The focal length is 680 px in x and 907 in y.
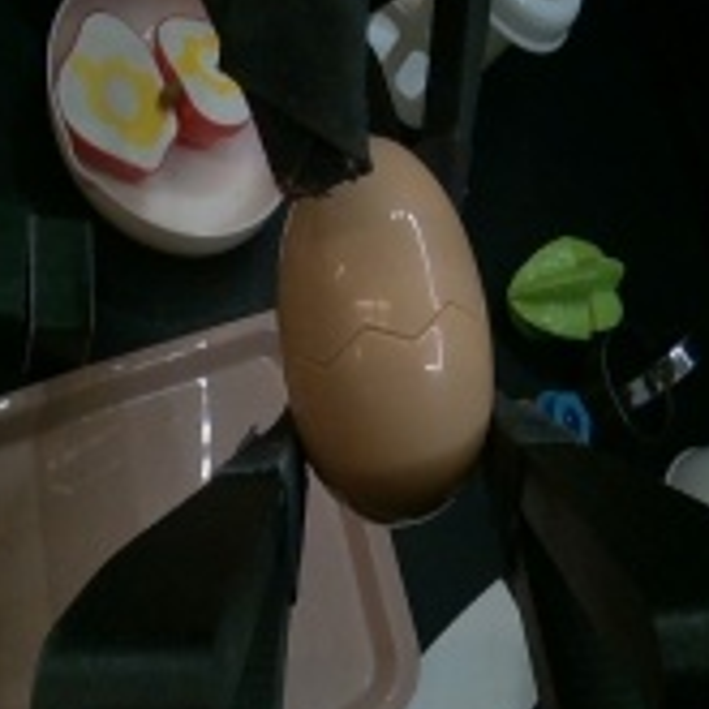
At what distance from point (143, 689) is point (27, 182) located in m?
0.251

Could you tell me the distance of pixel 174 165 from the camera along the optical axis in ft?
0.993

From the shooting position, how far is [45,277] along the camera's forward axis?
0.779 feet

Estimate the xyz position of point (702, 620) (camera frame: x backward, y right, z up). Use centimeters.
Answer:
(-7.2, 3.8, -2.2)

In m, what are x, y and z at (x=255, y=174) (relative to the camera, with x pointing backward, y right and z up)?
(-0.323, -0.047, 0.065)

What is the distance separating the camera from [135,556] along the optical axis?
0.295 ft

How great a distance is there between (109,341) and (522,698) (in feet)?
0.741

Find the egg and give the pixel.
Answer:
(380, 333)

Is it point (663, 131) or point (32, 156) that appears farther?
point (663, 131)

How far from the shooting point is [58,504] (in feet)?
0.811

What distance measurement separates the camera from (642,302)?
18.56 inches

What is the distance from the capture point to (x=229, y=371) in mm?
299

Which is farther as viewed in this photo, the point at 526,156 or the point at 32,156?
the point at 526,156

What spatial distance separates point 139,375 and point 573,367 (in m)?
0.257

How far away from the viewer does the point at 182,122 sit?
11.46 inches

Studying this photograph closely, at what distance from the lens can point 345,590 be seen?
29.6 centimetres
